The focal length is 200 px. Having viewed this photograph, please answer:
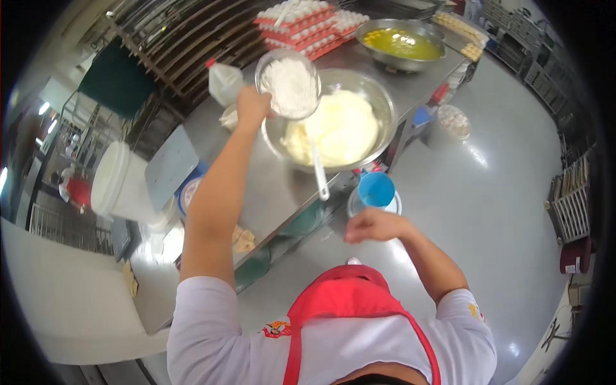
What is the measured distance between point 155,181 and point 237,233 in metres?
0.333

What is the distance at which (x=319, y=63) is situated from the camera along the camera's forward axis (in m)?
0.853

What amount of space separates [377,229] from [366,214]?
4.1 cm

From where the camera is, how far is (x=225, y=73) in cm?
65.8

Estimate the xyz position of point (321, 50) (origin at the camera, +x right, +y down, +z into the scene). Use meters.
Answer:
(0.101, -0.747, 0.802)

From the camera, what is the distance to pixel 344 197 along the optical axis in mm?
1327

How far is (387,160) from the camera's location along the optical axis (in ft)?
4.042

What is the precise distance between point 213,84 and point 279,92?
443 millimetres

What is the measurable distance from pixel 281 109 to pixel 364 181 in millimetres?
528

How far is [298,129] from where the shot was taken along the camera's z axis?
0.627 m

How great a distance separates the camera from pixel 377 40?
661 millimetres

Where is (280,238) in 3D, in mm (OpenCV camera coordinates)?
(-135, 258, 1191)

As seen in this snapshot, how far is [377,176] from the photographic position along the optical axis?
0.809 metres

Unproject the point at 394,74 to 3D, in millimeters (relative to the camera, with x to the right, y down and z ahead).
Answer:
(411, -538, 678)

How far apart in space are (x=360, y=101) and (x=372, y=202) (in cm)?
44.2

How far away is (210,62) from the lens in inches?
23.81

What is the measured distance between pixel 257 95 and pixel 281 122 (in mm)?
304

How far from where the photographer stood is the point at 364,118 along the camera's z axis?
59.2 cm
